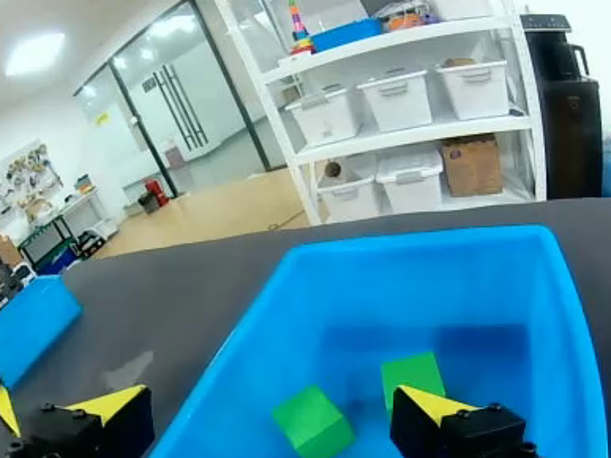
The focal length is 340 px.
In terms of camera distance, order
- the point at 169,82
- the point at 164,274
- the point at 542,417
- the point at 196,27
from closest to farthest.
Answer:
the point at 542,417 < the point at 164,274 < the point at 196,27 < the point at 169,82

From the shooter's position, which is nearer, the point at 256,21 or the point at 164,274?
the point at 164,274

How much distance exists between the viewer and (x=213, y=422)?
138 mm

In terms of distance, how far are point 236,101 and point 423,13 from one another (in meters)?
2.482

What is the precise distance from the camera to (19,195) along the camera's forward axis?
116.76 inches

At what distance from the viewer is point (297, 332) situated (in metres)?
0.210

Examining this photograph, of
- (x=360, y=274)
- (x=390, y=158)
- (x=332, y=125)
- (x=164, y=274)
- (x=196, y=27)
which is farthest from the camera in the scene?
(x=196, y=27)

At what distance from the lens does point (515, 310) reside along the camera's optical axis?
180 millimetres

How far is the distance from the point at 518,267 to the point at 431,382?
0.086m

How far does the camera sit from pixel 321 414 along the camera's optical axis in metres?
0.152

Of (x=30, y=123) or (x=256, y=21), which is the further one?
(x=30, y=123)

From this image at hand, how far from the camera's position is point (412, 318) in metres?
0.213

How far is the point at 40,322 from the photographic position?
37.8cm

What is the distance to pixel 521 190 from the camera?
1.355m

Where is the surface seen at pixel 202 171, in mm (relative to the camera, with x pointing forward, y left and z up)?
(3843, 1213, 714)

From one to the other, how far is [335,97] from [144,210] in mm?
3558

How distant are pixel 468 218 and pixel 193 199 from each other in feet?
12.322

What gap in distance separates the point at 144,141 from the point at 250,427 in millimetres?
4361

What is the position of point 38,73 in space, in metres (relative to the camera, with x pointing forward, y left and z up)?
(3.079, 3.501, 2.307)

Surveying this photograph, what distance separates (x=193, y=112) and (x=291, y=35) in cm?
222.7

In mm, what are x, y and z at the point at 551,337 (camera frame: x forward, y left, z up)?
(127, -124, -48)

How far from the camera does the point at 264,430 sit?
167mm

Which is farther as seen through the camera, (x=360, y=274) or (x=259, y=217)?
(x=259, y=217)
